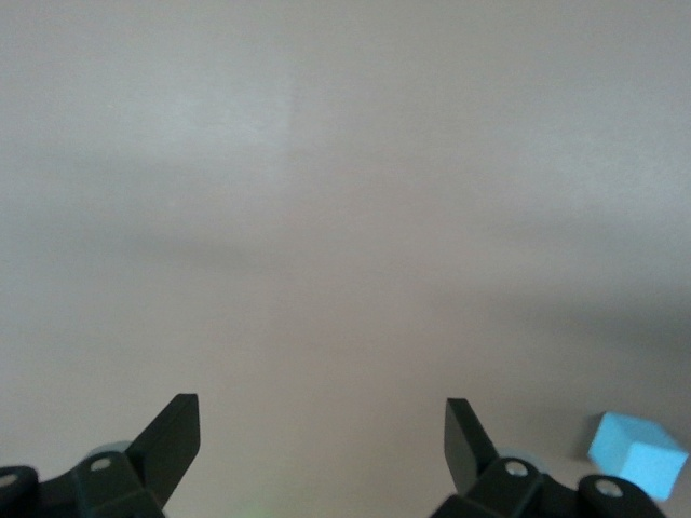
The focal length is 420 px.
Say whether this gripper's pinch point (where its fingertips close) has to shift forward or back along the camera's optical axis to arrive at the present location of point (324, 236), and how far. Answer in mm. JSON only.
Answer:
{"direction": "forward", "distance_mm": 338}

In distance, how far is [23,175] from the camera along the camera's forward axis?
53.8 centimetres

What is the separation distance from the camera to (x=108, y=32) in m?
0.484

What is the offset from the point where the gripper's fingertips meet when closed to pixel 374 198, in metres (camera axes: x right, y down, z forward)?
(0.039, -0.138, 0.320)

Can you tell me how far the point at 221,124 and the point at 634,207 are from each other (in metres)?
0.471

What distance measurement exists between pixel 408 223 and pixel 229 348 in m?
0.284

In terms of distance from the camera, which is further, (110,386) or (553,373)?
(110,386)

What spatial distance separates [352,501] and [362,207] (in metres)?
0.406

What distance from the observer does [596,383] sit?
495mm

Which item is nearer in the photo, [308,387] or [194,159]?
[194,159]

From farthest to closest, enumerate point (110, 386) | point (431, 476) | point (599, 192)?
1. point (110, 386)
2. point (431, 476)
3. point (599, 192)

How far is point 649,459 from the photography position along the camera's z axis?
17.11 inches

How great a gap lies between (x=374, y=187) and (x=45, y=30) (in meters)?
0.432

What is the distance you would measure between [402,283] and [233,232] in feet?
0.706

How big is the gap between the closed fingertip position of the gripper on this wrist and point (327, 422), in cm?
41.9

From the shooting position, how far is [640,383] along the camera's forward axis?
1.601 ft

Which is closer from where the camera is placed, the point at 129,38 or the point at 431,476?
the point at 129,38

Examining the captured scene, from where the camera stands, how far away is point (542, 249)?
0.471 m

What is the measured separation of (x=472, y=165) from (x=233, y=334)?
0.360 meters

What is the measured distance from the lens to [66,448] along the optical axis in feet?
2.059

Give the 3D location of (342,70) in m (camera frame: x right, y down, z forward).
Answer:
(-0.007, -0.212, 0.458)

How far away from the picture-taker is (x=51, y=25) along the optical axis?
491mm

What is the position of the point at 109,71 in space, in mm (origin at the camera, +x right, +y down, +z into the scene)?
(-285, -229, 493)

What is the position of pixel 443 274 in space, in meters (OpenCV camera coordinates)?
(0.111, 0.013, 0.492)

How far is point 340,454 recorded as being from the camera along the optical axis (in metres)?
0.564

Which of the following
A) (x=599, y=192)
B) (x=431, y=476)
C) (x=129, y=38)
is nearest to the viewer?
(x=599, y=192)

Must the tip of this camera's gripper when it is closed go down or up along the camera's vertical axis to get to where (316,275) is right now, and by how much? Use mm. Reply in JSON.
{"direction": "up", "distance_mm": 47}
